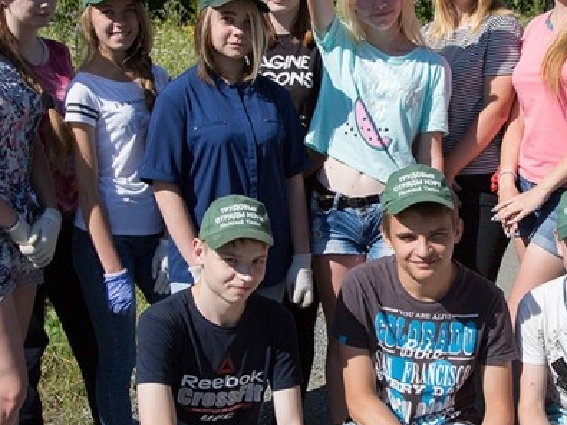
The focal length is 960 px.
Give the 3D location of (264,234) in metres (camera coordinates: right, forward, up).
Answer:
(-0.05, 2.99, -0.07)

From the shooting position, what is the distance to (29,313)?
3.54 m

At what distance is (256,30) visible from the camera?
345 centimetres

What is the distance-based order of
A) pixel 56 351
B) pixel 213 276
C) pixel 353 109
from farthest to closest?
pixel 56 351 → pixel 353 109 → pixel 213 276

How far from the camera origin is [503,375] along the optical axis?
3.16m

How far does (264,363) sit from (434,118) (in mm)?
1163

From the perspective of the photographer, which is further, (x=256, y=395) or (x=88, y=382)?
(x=88, y=382)

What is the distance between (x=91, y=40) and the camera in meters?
3.79

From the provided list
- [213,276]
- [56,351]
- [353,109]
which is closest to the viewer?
[213,276]

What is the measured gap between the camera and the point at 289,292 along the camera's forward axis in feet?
11.7

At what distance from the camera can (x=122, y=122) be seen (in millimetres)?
3681

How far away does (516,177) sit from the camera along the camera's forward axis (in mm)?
3788

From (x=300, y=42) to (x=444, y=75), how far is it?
649 mm

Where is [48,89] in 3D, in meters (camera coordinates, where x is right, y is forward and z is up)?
(-0.93, 3.96, 0.49)

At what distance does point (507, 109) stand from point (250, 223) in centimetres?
146

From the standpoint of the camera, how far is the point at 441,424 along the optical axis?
3.27m

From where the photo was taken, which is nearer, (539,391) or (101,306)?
(539,391)

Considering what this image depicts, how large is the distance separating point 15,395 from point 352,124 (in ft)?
4.98

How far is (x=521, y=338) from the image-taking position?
3234mm

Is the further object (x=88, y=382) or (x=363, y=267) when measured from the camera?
(x=88, y=382)

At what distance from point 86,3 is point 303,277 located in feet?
4.34

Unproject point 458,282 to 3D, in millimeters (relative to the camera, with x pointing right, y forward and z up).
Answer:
(595, 3219, -236)

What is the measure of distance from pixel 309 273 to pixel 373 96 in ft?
2.33
